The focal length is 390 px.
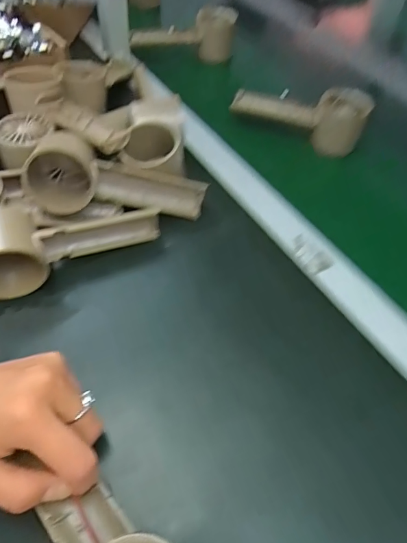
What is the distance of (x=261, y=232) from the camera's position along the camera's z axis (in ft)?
1.313

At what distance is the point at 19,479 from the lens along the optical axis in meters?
0.207

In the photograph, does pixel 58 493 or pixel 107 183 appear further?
pixel 107 183

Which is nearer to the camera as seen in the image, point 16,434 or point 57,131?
point 16,434

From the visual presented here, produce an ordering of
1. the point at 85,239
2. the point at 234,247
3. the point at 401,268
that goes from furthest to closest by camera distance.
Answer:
the point at 401,268 → the point at 234,247 → the point at 85,239

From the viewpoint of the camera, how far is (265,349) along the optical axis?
390mm

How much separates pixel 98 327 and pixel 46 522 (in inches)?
6.75

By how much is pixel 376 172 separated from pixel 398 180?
3.3 cm

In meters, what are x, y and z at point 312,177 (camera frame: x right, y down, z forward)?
(0.135, -0.117, 0.489)

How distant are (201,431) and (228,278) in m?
0.170

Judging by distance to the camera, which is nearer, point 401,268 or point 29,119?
point 29,119

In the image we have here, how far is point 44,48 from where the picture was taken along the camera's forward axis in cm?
46.6

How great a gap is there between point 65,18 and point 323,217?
46.5 centimetres

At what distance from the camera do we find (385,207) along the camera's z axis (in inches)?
20.51

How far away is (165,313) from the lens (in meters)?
0.375

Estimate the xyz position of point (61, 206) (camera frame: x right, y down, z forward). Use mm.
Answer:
(-135, -62, 375)

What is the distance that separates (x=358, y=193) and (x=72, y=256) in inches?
14.31

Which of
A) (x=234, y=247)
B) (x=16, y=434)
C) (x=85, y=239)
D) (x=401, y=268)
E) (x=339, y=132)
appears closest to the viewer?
(x=16, y=434)

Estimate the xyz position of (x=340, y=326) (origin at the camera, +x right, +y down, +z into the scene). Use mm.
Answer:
(129, 52, 371)

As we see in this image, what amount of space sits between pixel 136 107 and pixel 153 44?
23.1 cm

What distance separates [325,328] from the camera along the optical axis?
375 millimetres

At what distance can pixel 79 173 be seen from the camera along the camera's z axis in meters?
0.385

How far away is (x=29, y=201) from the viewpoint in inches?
14.20
